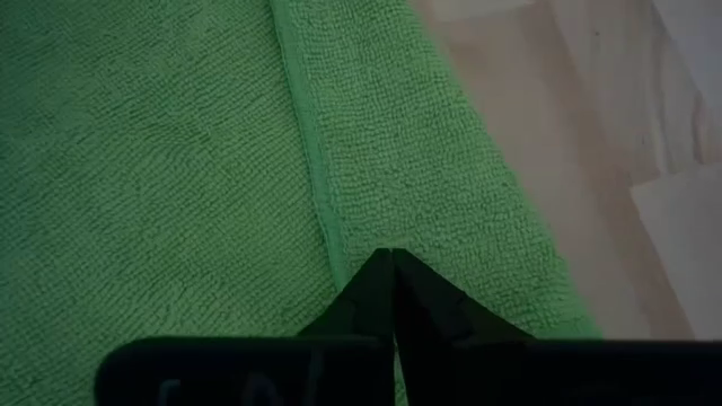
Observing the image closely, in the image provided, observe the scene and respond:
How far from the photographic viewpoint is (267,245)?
11.2cm

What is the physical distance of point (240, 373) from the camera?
0.034 meters

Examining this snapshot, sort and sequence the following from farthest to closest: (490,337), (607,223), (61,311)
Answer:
(607,223) > (61,311) > (490,337)

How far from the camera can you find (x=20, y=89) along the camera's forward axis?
115 mm

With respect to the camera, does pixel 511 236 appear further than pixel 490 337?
Yes

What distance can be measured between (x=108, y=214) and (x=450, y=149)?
10.9cm

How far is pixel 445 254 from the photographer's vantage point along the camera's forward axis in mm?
116

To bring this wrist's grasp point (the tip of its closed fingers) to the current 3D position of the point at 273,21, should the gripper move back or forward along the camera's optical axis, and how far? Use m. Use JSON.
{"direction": "forward", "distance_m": 0.020}

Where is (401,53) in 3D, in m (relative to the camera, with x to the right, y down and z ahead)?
(0.013, -0.054, 0.129)

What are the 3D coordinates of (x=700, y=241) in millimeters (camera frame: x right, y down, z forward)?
(118, 12, 127)

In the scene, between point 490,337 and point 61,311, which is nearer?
point 490,337

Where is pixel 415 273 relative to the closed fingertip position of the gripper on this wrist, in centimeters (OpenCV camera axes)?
(0.2, -0.3, -2.3)

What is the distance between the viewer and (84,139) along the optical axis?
0.113m

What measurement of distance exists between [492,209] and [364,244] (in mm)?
43

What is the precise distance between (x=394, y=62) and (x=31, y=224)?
125 millimetres

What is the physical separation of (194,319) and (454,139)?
0.099 metres

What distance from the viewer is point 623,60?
0.142 metres

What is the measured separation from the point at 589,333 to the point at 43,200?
17.2 cm

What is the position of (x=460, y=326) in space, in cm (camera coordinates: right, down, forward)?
(1.7, 2.0, 6.2)

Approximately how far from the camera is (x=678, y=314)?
0.396ft

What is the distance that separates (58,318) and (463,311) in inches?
4.36

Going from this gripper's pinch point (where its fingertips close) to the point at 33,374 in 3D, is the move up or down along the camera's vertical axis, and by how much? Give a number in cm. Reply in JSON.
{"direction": "down", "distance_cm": 2.7}

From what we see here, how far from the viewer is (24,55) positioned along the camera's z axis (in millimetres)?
118

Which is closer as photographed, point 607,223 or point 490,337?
point 490,337

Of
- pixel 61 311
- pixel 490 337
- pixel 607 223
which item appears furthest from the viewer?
pixel 607 223

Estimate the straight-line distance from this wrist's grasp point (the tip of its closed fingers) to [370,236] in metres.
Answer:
0.014

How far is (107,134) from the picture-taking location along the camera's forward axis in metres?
0.115
